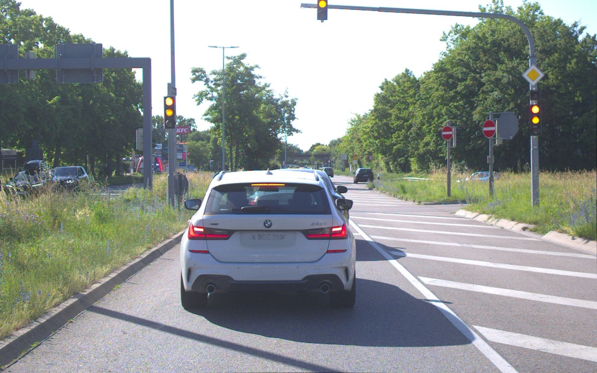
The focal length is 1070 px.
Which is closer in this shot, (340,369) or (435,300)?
(340,369)

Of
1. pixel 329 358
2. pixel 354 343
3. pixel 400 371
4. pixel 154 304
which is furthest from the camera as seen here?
pixel 154 304

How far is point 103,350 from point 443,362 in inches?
110

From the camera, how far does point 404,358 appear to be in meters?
8.47

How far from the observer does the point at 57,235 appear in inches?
656

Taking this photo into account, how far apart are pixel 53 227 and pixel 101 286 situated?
494cm

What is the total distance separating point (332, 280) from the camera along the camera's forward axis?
402 inches

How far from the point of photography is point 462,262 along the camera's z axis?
17.0m

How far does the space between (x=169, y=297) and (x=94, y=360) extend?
3851mm

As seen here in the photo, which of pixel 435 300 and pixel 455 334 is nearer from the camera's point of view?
pixel 455 334

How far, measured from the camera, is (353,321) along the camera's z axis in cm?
1054

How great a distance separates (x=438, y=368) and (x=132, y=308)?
426 cm

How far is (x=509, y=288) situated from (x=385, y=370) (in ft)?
18.9

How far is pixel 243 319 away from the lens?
10.7 metres

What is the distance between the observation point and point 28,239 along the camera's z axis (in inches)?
621

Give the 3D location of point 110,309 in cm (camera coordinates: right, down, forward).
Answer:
(-197, 133, 1130)

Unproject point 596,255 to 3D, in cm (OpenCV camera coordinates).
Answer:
(525, 126, 1864)

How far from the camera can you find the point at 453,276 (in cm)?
1481

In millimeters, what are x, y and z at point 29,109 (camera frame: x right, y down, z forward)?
(-19011, -5194, 75739)

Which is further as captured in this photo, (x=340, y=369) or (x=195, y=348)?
(x=195, y=348)

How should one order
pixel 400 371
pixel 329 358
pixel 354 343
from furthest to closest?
pixel 354 343, pixel 329 358, pixel 400 371

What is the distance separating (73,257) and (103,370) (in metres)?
5.10

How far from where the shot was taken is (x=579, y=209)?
2537 centimetres
